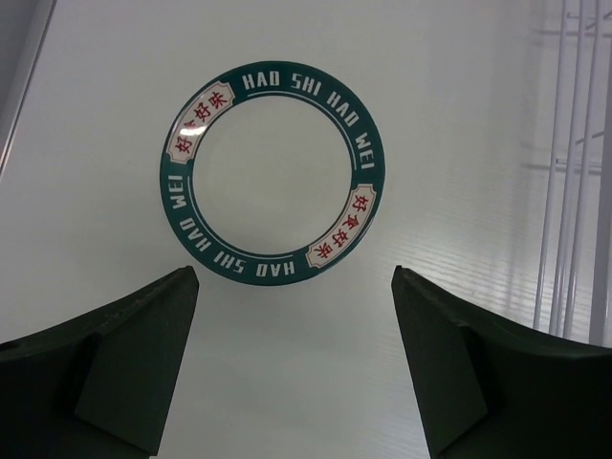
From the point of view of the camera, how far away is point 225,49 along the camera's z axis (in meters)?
0.324

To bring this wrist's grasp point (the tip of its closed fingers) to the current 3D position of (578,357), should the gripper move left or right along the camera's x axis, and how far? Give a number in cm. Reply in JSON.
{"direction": "right", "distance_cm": 4.2}

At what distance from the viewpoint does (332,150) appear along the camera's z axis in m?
0.305

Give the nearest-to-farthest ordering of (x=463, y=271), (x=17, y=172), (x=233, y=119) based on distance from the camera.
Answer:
(x=463, y=271) → (x=233, y=119) → (x=17, y=172)

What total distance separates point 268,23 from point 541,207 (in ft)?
0.888

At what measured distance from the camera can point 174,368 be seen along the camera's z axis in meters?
0.128

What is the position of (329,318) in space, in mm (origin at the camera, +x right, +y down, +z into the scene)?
(16, 70, 294)

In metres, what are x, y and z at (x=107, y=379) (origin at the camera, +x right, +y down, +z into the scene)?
(-0.047, 0.035, 0.086)

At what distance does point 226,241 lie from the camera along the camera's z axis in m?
0.306

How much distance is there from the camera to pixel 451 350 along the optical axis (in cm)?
9.0

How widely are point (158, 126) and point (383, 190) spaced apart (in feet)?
0.661

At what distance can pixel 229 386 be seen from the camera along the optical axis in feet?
0.978

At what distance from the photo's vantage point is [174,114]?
0.324m

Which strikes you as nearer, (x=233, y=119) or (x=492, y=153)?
(x=492, y=153)

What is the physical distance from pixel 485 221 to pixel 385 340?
0.394 ft

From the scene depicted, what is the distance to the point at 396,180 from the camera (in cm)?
29.8

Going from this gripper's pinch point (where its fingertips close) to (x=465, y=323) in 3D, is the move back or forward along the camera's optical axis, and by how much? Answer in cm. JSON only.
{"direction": "back", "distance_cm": 6.2}

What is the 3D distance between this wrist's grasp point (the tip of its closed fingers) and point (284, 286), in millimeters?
154

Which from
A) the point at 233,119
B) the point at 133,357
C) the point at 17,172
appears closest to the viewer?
the point at 133,357

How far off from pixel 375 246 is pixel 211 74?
0.667 ft

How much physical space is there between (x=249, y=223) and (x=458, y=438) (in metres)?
0.240

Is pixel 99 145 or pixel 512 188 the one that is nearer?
pixel 512 188

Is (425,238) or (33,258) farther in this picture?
(33,258)

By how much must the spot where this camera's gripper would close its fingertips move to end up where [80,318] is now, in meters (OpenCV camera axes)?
(-0.051, 0.004, -0.055)

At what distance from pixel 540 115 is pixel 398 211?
13.5 centimetres

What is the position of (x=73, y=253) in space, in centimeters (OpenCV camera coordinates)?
(-20.6, 2.1, 32.3)

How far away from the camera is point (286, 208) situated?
30.4 centimetres
